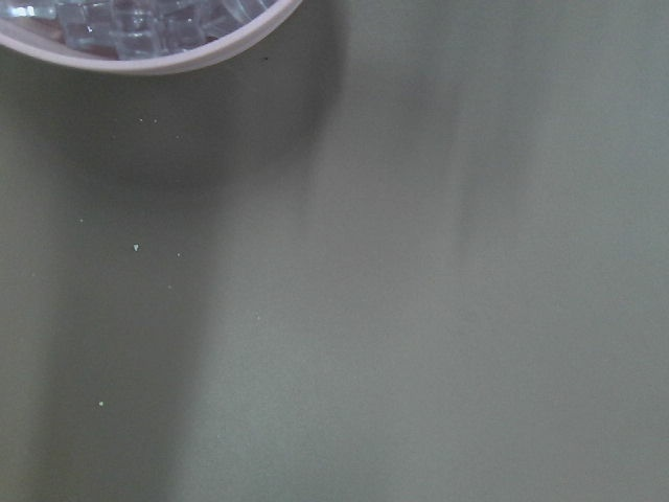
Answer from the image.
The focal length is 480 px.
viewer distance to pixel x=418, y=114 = 285 mm.
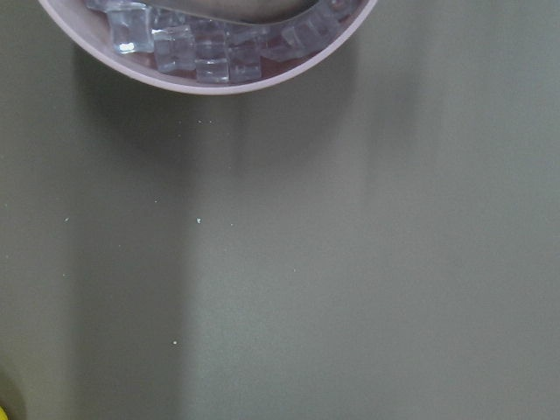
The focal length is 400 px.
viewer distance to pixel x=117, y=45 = 233 mm.
